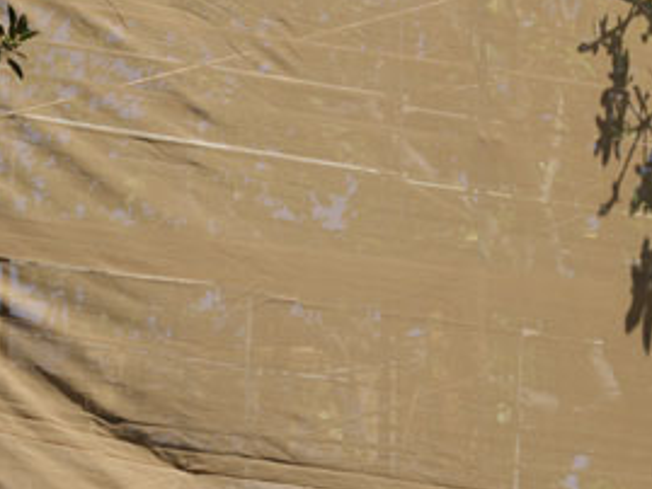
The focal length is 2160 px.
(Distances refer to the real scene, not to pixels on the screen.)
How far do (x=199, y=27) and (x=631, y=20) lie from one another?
2.02 meters

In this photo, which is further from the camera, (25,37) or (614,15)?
(614,15)

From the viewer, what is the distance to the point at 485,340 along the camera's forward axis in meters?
8.80

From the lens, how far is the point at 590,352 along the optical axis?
354 inches

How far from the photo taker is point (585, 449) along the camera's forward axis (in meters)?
8.88

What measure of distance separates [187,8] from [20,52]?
0.75 metres

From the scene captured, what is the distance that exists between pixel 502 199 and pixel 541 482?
46.6 inches

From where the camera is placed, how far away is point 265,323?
8.47m

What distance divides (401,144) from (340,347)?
0.91 m

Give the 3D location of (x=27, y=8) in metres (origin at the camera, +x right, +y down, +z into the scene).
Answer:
(-1.15, -0.91, 8.40)

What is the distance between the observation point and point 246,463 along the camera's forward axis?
833 centimetres

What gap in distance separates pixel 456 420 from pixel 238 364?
94 centimetres

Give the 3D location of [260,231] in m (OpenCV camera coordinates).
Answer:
(-0.26, -0.05, 8.56)

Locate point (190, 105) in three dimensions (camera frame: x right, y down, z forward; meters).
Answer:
(-0.53, -0.55, 8.58)

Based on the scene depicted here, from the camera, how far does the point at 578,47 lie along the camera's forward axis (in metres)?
9.33

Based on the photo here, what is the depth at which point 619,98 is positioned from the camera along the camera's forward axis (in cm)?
934

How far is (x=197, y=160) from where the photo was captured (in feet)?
28.0

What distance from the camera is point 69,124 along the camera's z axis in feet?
27.5

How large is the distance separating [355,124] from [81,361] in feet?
5.02
